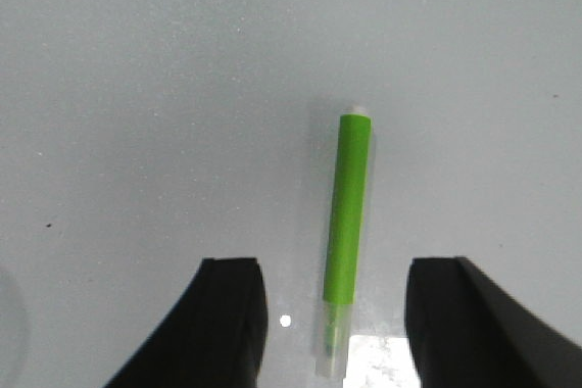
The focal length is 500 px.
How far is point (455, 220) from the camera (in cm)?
26.2
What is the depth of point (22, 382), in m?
0.25
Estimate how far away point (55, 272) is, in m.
0.25
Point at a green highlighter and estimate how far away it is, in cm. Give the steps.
Location: (354, 132)
Opposite edges: (330, 377), (357, 106)
Size in the image = sqrt((357 - 330)^2 + (377 - 106)^2) = 272 px
True size: about 13.9 cm
Distance from the camera = focal length * true size / size in the image = 500 * 13.9 / 272 = 25.6 cm
